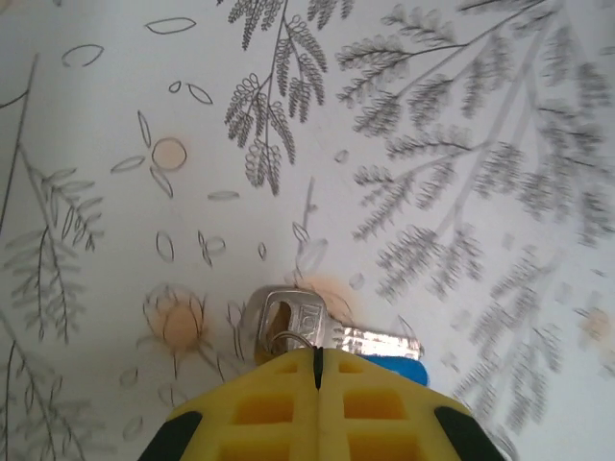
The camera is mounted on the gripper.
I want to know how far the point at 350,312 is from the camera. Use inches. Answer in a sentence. The point at 350,312 is at a depth of 4.5 inches.
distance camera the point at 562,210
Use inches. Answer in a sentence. The point at 562,210 has a depth from the camera of 4.8 inches.
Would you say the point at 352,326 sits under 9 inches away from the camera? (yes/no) Yes
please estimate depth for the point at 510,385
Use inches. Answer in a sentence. The point at 510,385 appears at a camera distance of 4.9 inches.
